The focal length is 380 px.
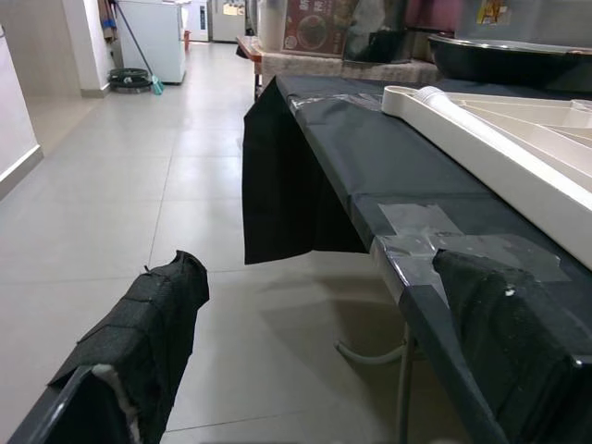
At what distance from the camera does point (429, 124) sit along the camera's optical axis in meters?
0.470

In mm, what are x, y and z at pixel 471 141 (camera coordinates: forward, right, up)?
(388, 179, 84)

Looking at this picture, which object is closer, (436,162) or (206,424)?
(436,162)

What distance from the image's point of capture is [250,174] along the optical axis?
877 millimetres

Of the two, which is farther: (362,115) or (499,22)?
(499,22)

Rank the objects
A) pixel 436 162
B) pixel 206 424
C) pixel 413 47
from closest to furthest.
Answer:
1. pixel 436 162
2. pixel 206 424
3. pixel 413 47

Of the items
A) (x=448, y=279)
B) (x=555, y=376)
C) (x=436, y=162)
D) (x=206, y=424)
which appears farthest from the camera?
(x=206, y=424)

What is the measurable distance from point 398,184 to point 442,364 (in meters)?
0.197

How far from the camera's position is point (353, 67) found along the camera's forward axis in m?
1.077

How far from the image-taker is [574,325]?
65mm

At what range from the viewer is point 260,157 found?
851 millimetres

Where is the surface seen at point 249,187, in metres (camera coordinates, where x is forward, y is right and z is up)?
(0.893, -0.121, 0.082)

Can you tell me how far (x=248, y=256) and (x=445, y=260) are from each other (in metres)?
0.913

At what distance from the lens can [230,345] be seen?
977 millimetres

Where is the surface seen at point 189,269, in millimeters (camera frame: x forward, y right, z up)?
(91, -27, -12)

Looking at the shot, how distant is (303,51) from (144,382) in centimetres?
112.6

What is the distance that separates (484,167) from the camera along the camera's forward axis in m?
0.362

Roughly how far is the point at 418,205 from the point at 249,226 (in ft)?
2.192

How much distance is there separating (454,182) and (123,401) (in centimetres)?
36.1

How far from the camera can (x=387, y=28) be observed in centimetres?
107.8

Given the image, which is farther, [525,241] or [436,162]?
[436,162]

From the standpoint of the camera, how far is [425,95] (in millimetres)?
516

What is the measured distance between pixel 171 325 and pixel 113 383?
0.019m
